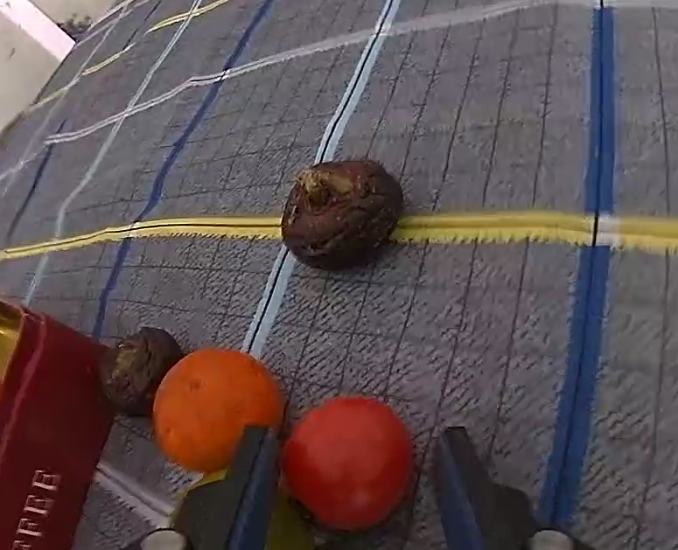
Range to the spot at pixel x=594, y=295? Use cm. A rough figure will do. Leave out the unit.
13
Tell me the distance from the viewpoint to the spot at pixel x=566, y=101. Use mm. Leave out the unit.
159
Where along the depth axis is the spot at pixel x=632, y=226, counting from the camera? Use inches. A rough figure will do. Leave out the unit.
5
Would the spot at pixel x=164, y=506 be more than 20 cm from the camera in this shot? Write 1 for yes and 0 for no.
0
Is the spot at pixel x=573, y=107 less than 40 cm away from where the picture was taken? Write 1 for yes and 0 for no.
1
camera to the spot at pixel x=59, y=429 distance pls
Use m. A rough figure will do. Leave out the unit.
0.18
